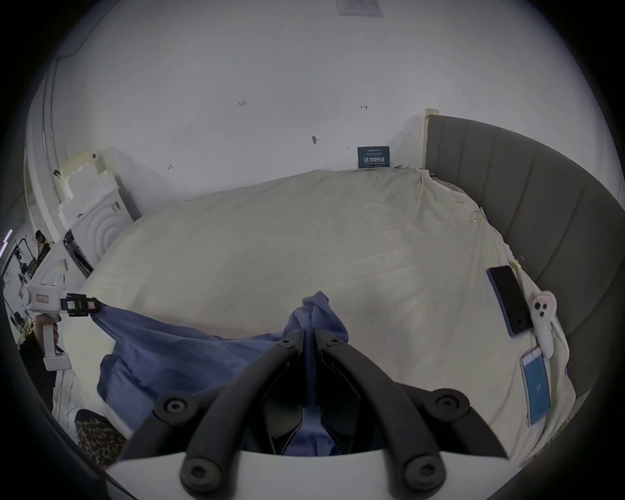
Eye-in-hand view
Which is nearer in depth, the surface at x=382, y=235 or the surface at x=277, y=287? The surface at x=277, y=287.
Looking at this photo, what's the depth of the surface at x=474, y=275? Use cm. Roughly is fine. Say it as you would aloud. Twenty-nine centimetres.
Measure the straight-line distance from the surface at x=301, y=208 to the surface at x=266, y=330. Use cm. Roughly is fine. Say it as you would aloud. Forty-two centimetres.
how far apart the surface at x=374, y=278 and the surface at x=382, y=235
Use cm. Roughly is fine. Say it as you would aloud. Thirteen centimetres.
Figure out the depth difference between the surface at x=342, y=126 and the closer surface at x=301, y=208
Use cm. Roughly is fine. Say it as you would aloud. Nineteen centimetres.
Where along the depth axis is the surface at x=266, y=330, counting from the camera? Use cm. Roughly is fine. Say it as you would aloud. Thirty centimetres.
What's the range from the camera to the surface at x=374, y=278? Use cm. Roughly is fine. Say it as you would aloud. Thirty-five centimetres.
